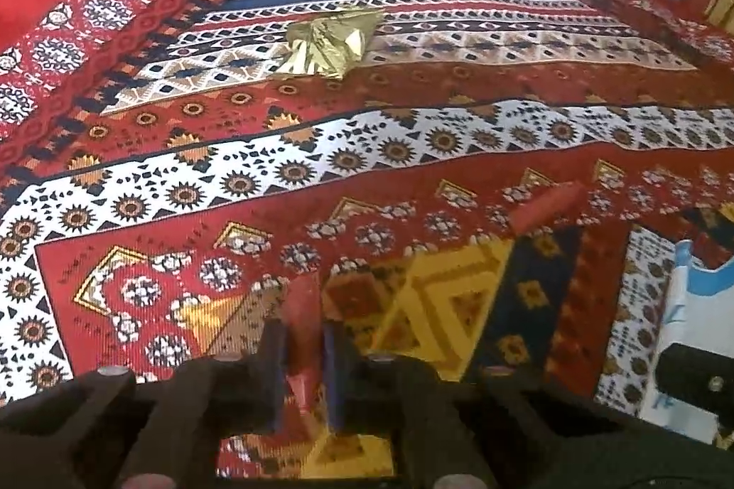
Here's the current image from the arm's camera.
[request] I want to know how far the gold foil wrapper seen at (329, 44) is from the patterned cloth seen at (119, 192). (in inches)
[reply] 4.9
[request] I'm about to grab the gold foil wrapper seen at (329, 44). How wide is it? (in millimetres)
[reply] 43
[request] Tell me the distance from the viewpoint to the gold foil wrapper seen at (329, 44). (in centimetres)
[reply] 25.6
